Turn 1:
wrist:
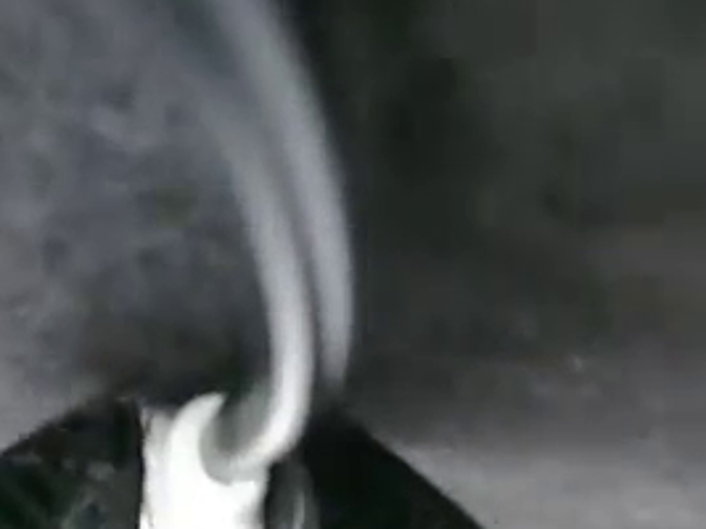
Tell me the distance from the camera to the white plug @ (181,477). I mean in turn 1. 12.6 cm
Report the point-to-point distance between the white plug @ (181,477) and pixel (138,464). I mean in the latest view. 0.5 cm
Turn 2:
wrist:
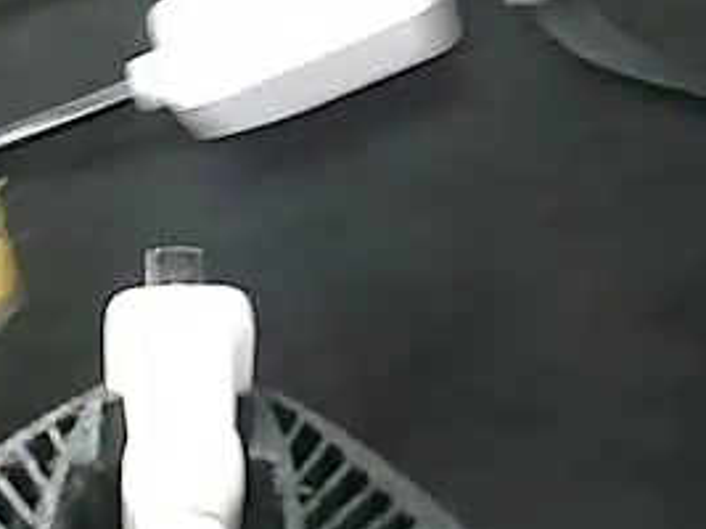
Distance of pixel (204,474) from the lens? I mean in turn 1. 12.5 cm
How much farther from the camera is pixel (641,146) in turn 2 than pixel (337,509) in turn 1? 11.1 cm
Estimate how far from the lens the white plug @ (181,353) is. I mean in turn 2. 13.0 cm
